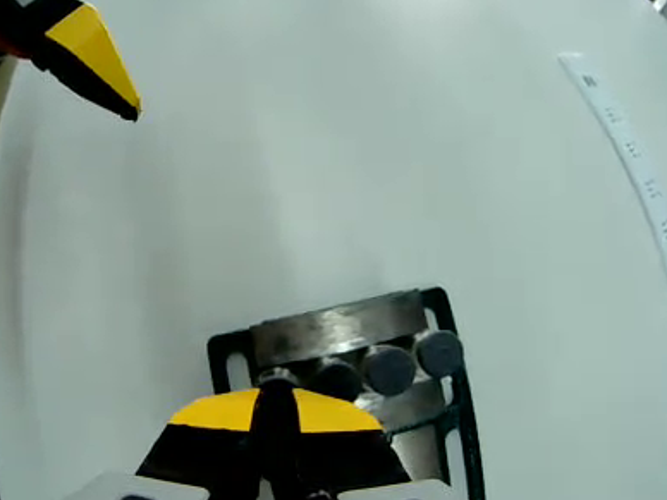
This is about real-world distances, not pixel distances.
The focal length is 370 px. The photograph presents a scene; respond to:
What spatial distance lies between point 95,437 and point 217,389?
3.49 inches

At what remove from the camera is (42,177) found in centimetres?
21.2

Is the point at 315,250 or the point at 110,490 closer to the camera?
the point at 110,490

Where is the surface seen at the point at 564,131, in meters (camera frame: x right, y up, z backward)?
(0.210, 0.096, -0.264)

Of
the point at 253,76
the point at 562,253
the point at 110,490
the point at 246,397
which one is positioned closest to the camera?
the point at 110,490

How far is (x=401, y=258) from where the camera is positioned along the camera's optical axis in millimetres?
217

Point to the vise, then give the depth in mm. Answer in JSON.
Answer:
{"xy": [267, 337], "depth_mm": 155}

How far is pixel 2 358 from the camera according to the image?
0.169m

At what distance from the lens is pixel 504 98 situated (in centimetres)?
26.6

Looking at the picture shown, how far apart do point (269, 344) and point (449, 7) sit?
35.6 cm

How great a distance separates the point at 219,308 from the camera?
0.199 metres

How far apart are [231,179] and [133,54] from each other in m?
0.172

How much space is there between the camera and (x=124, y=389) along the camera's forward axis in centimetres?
17.8

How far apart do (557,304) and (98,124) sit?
0.365 meters

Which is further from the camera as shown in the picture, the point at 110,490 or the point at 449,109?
the point at 449,109

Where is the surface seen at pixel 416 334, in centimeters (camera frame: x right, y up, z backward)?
(3.9, -3.8, -16.0)

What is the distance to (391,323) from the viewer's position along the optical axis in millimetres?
161

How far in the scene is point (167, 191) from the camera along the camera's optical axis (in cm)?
21.7
